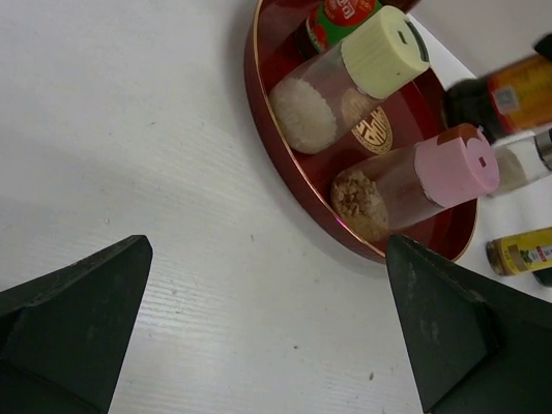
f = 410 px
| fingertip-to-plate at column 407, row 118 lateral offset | right: 14.8 centimetres |
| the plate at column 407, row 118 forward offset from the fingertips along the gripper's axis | 27.4 centimetres |
